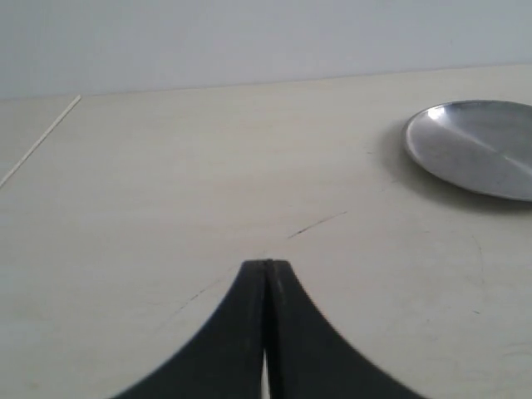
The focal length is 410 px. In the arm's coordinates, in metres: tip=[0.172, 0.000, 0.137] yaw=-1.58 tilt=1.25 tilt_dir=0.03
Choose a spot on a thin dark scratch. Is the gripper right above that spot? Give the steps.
Thin dark scratch: pixel (315, 224)
Where the gripper would land: below the image
Gap right in the image ≈ 0.027 m
Gap up in the image ≈ 0.201 m
Image right, in the arm's axes = (cos(yaw), sin(yaw)) = (cos(-1.58), sin(-1.58)) = (-0.009, -1.000)
Image up, in the arm's axes = (-sin(yaw), cos(yaw)) = (1.000, -0.009)
Move = gap right × image right + gap up × image up = 0.027 × (-0.009, -1.000) + 0.201 × (1.000, -0.009) = (0.201, -0.029) m
New position = tip + move = (0.172, 0.000) + (0.201, -0.029) = (0.373, -0.029) m
Length of the move = √(0.201² + (-0.029)²) = 0.203 m
Lined up (within 0.02 m)? 0.203 ≥ 0.02, so no
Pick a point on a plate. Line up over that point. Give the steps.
Plate: pixel (478, 150)
Where the gripper would land: below the image
Gap right in the image ≈ 0.215 m
Gap up in the image ≈ 0.302 m
Image right, in the arm's axes = (cos(yaw), sin(yaw)) = (cos(-1.58), sin(-1.58)) = (-0.009, -1.000)
Image up, in the arm's axes = (-sin(yaw), cos(yaw)) = (1.000, -0.009)
Move = gap right × image right + gap up × image up = 0.215 × (-0.009, -1.000) + 0.302 × (1.000, -0.009) = (0.300, -0.218) m
New position = tip + move = (0.172, 0.000) + (0.300, -0.218) = (0.472, -0.218) m
Length of the move = √(0.300² + (-0.218)²) = 0.371 m
Already lined up (within 0.02 m)? 0.371 ≥ 0.02, so no
